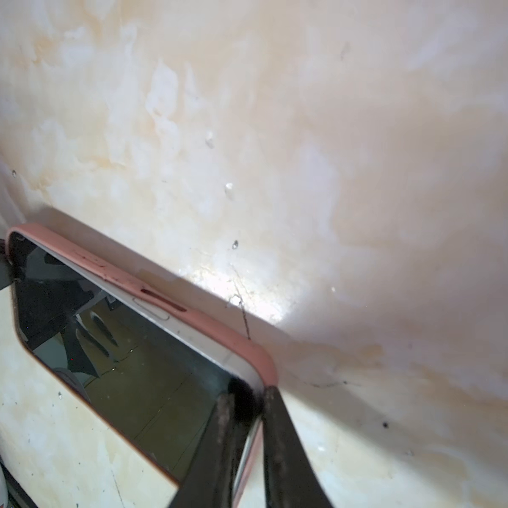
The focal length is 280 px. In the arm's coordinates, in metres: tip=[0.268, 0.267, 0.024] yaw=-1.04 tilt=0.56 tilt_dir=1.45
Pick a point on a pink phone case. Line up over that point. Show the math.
Pink phone case: at (34, 231)
Spot straight below the gripper: (245, 401)
Error right in the image ≈ -0.116 m
Error up in the image ≈ 0.049 m
Image right, in the arm's axes = (cos(yaw), sin(yaw)) = (cos(-1.04), sin(-1.04)) = (0.506, -0.862)
Image up, in the arm's axes = (-sin(yaw), cos(yaw)) = (0.862, 0.506)
Move = error right * image right + error up * image up = -0.116 * (0.506, -0.862) + 0.049 * (0.862, 0.506) = (-0.016, 0.125) m
New position = tip + move = (0.268, 0.267) + (-0.016, 0.125) = (0.252, 0.392) m
Length of the move = sqrt((-0.016)^2 + 0.125^2) = 0.126 m
Lined up before the move (within 0.02 m)? 0.126 >= 0.02, so no
